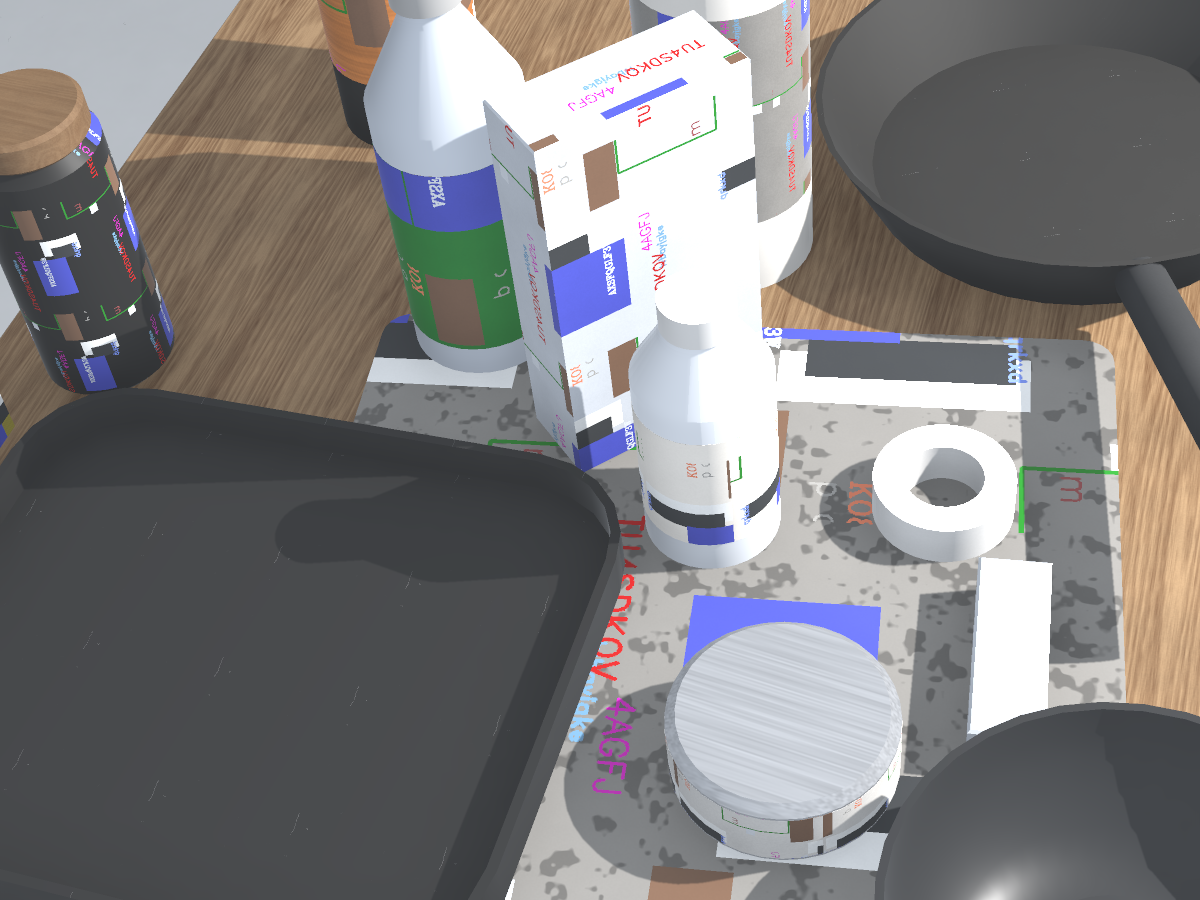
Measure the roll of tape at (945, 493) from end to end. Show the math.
Real size: about 5.6 cm
Edges: (872, 493), (1015, 493)
Size in the image = 1015 - 872 = 143 px
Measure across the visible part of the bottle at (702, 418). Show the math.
Real size: about 5.4 cm
Edges: (634, 425), (776, 411)
Size in the image = sqrt((776 - 634)^2 + (425 - 411)^2) = 143 px
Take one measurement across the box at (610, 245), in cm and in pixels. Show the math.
Real size: about 10.1 cm
Edges: (510, 263), (757, 220)
Size in the image = sqrt((757 - 510)^2 + (263 - 220)^2) = 251 px
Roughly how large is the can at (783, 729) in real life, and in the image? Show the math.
Real size: about 8.7 cm
Edges: (783, 622), (783, 859)
Size in the image = 859 - 622 = 237 px
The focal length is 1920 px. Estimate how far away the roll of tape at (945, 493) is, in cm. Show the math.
Distance = focal length * real size / size in the image = 1920 * 5.6 / 143 = 75.2 cm
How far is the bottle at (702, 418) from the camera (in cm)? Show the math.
Distance = focal length * real size / size in the image = 1920 * 5.4 / 143 = 72.5 cm
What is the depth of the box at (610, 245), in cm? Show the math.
Distance = focal length * real size / size in the image = 1920 * 10.1 / 251 = 77.3 cm
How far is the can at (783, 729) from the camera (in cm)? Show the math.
Distance = focal length * real size / size in the image = 1920 * 8.7 / 237 = 70.5 cm
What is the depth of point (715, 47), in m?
0.722
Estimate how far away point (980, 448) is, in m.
0.781
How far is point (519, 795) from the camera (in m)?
0.689
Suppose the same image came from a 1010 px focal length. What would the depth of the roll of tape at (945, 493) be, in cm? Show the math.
Distance = focal length * real size / size in the image = 1010 * 5.6 / 143 = 39.6 cm
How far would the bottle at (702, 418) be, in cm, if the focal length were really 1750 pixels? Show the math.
Distance = focal length * real size / size in the image = 1750 * 5.4 / 143 = 66.1 cm
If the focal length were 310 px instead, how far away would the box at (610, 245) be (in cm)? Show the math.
Distance = focal length * real size / size in the image = 310 * 10.1 / 251 = 12.5 cm
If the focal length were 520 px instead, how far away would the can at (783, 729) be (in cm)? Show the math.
Distance = focal length * real size / size in the image = 520 * 8.7 / 237 = 19.1 cm
